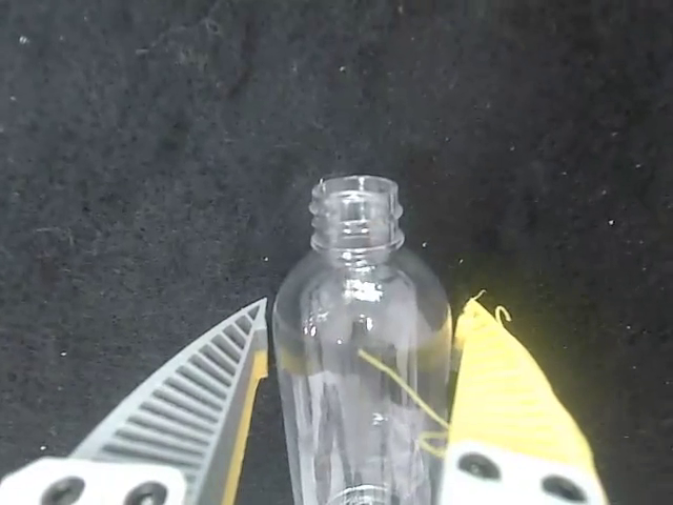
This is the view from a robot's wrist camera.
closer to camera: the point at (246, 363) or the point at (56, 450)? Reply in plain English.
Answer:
The point at (246, 363) is in front.
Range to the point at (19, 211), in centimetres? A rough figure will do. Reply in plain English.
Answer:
13 cm.
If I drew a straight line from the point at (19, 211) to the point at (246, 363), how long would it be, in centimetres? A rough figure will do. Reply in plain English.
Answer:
~7 cm
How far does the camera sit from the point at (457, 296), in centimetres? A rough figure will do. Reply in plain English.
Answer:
The camera is 13 cm from the point at (457, 296).
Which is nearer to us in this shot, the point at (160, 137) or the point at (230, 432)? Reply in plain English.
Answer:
The point at (230, 432) is closer.
